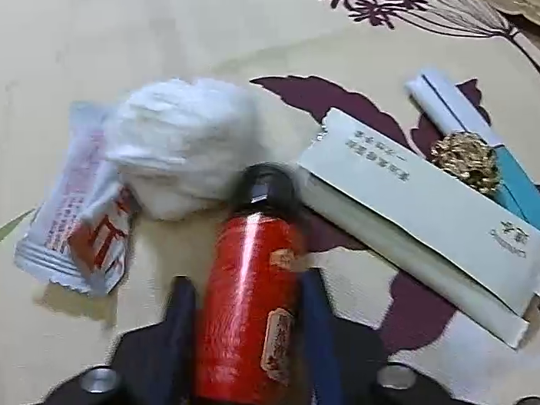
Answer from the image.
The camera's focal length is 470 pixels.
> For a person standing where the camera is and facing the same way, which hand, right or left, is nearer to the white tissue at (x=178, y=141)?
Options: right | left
left
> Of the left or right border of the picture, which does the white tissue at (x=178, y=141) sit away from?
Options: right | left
right
